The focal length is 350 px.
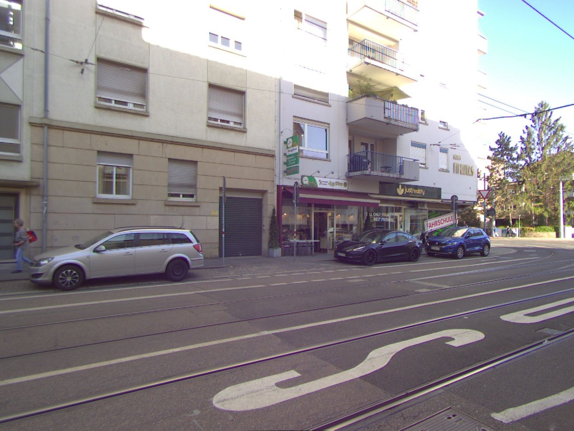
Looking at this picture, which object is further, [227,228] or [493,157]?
[493,157]

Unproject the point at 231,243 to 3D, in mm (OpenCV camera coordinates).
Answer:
(-2492, 1210, 15847)

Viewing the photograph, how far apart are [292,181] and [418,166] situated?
438 inches

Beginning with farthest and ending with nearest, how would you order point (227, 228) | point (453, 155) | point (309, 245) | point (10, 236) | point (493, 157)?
point (493, 157)
point (453, 155)
point (309, 245)
point (227, 228)
point (10, 236)

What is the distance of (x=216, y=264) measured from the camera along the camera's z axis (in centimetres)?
1298

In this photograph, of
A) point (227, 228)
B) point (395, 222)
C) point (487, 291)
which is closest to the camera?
point (487, 291)

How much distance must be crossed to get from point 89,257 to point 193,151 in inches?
262

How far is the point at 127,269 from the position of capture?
957 cm

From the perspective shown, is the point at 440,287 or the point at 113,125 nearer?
the point at 440,287

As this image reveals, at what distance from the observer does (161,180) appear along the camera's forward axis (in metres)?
13.9

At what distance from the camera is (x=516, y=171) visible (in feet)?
181

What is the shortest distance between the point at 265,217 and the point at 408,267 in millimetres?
6888

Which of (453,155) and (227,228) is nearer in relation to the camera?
(227,228)

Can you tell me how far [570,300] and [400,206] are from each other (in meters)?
16.6

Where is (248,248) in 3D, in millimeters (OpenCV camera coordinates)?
(-1760, 1465, 16303)

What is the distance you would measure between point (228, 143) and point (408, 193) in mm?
12443

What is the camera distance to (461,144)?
2535cm

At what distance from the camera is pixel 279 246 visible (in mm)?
16572

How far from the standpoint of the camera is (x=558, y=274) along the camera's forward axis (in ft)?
33.9

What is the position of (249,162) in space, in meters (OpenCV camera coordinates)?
(-1.69, -2.29, 15.95)

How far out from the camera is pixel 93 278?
993 centimetres

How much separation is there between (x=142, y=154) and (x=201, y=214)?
10.4ft

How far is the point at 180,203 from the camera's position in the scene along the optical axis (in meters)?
14.2
